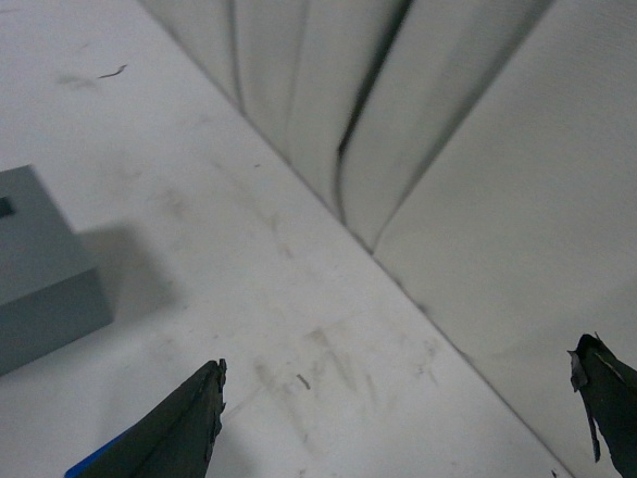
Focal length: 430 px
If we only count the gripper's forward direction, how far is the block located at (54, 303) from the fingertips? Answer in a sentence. The forward offset of the block located at (54, 303) from the gripper's fingertips along the gripper's pointing direction is 13.5 centimeters.
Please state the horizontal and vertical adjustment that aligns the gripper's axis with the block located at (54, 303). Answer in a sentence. Aligning the claw with the block located at (54, 303) in the gripper's frame takes 18.4 centimeters to the left and 7.8 centimeters down.
